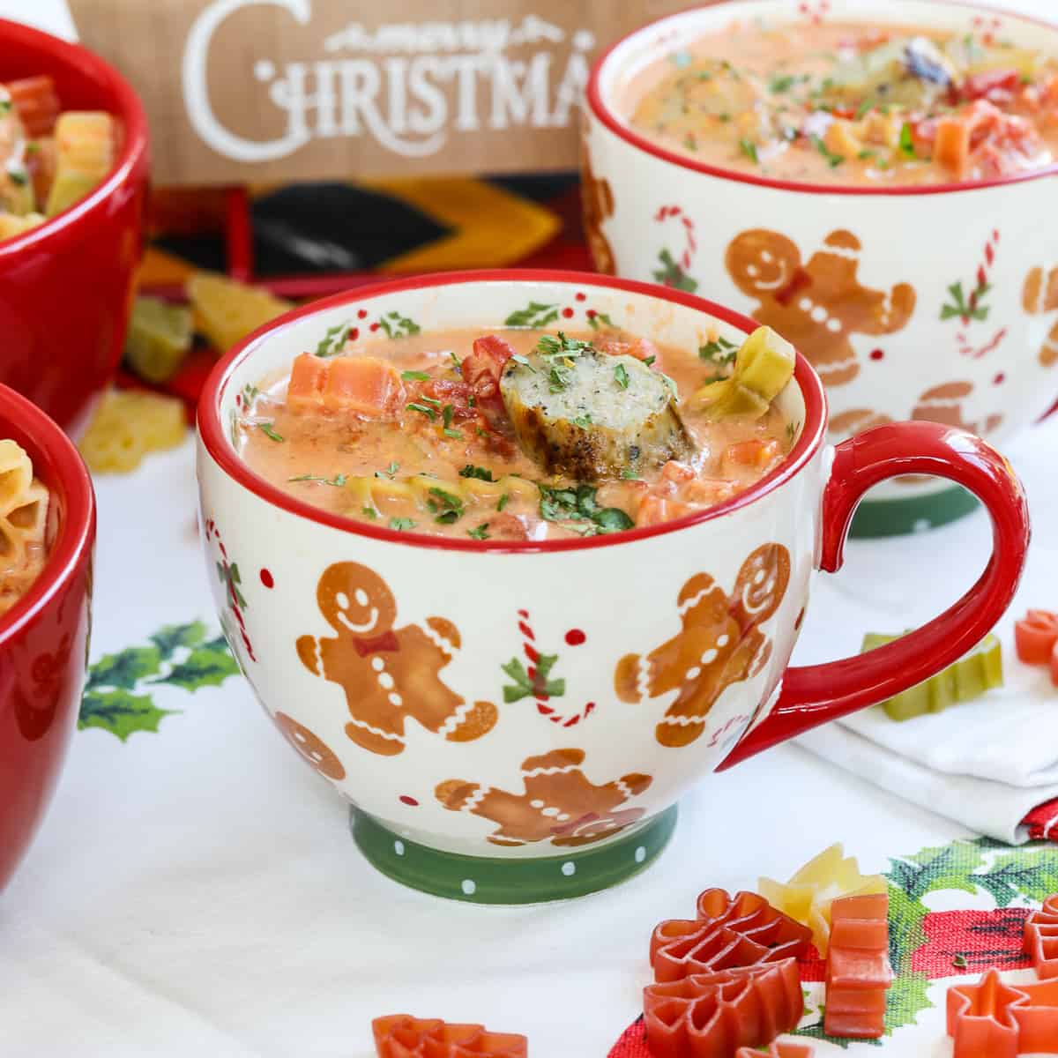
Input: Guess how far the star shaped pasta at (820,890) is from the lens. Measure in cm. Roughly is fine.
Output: 51 cm
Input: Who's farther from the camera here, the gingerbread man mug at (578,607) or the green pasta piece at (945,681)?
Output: The green pasta piece
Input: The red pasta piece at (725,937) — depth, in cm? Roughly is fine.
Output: 49 cm
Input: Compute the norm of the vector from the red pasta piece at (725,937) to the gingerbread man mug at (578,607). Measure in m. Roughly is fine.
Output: 0.07 m
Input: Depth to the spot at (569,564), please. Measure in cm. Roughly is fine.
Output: 45 cm
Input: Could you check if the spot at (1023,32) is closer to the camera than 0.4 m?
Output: No
